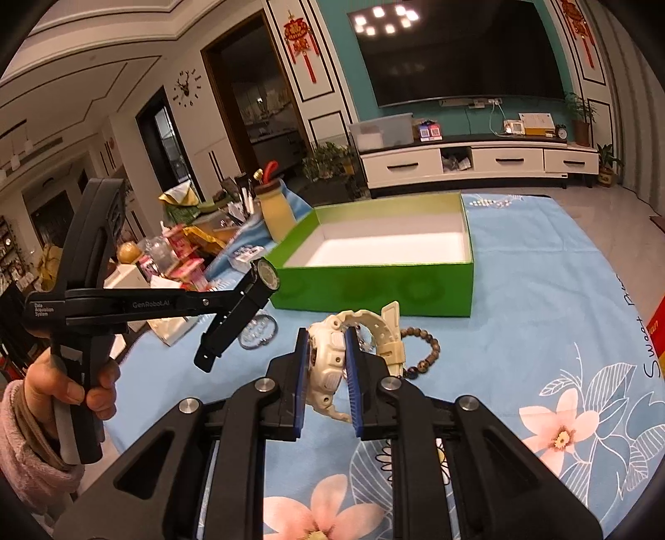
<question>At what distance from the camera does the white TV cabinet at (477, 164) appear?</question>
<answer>~152.0 cm.</answer>
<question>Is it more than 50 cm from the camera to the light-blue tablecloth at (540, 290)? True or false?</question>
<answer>False.</answer>
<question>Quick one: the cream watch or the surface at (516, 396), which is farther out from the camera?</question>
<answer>The surface at (516, 396).</answer>
